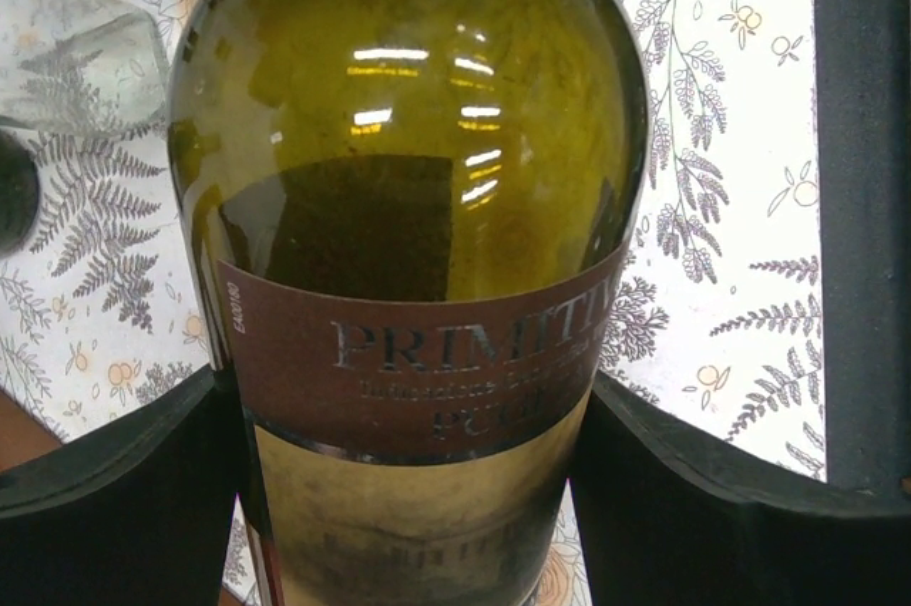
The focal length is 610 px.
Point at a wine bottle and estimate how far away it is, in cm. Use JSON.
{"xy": [409, 81], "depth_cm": 7.4}
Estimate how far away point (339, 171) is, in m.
0.075
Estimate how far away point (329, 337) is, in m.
0.081
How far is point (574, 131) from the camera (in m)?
0.078
